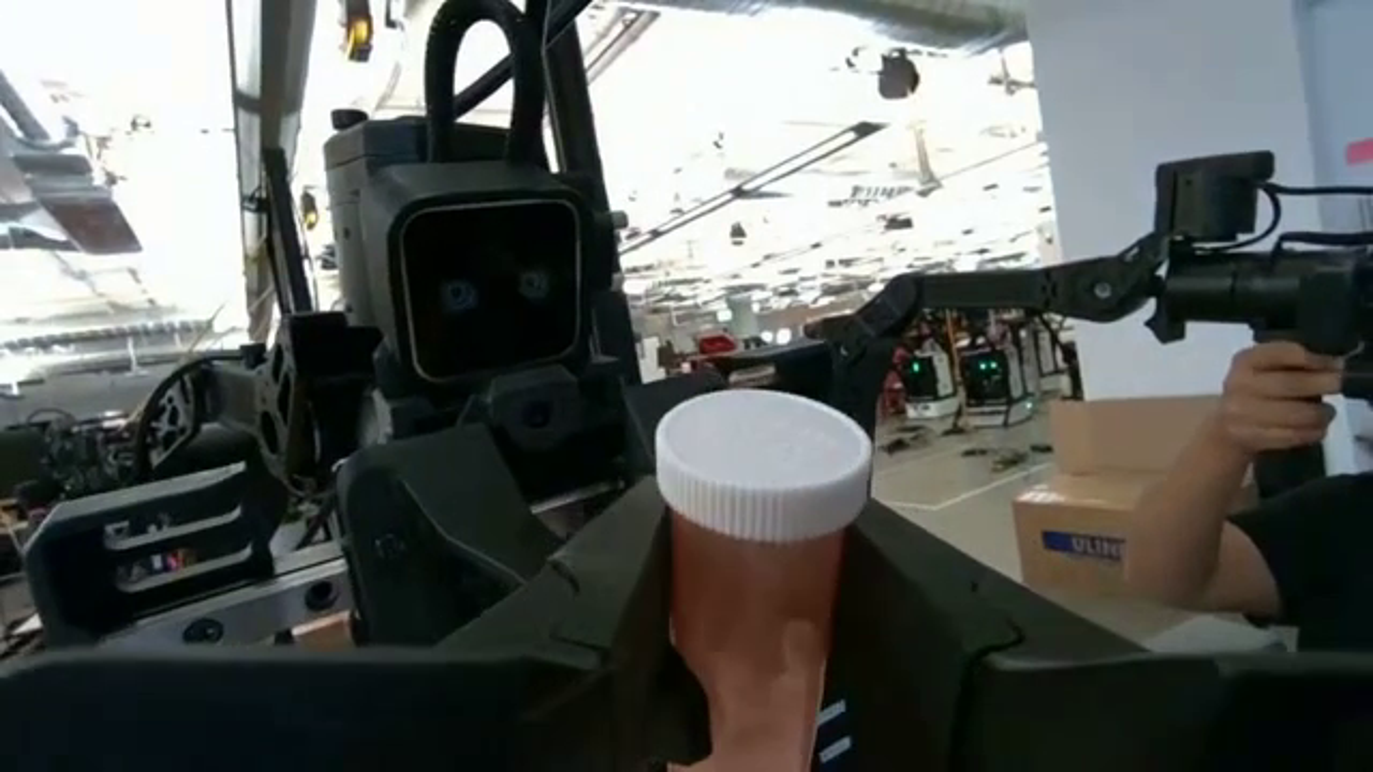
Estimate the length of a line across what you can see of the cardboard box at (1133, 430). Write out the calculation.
Physical size ≈ 34.3 cm
Opposite edges: (1133, 400), (1135, 473)
Apparent size = √((1135 - 1133)² + (473 - 400)²) = 73 px
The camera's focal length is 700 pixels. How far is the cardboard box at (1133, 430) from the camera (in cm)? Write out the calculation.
Depth = focal length × physical size / apparent size = 700 × 34.3 / 73 = 328.9 cm
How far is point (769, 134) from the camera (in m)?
4.720
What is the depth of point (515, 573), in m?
0.141
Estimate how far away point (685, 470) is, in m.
0.086
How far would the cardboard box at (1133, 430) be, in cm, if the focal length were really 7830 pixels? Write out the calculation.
Depth = focal length × physical size / apparent size = 7830 × 34.3 / 73 = 3679.0 cm
